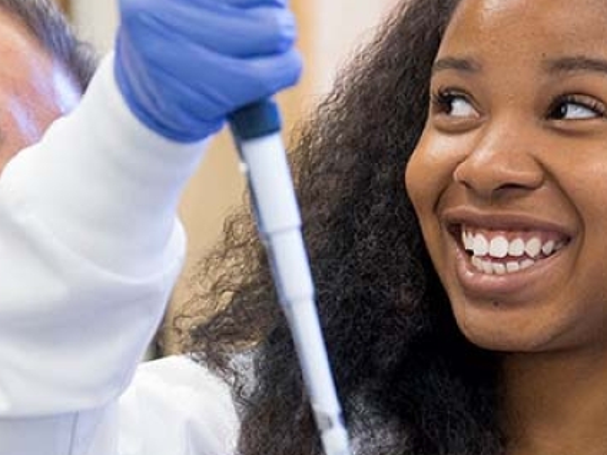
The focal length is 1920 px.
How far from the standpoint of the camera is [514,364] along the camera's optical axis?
1.30m

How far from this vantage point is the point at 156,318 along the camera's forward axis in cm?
103

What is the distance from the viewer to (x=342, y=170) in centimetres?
135

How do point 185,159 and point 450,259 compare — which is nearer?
point 185,159

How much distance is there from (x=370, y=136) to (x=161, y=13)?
1.46 feet

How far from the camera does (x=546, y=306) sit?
1.16 m

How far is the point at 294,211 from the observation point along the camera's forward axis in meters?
0.93

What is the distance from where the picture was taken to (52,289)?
983 millimetres

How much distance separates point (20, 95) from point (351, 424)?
1.13 feet

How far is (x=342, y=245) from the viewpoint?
1.33 m

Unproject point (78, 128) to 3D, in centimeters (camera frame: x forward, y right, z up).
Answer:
(98, -12, 5)

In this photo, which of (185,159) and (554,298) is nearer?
(185,159)

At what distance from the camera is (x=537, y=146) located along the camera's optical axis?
3.78 feet

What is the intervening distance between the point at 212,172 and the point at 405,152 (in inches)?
50.9

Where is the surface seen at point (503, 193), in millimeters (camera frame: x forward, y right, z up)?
(1163, 119, 20)

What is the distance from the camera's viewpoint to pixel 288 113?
8.46 feet

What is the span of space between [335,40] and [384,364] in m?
1.35

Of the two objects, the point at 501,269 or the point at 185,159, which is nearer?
the point at 185,159

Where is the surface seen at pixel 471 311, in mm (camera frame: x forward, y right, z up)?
(1179, 101, -51)

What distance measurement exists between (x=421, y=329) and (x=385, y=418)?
0.06 metres

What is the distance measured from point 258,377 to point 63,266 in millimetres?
343
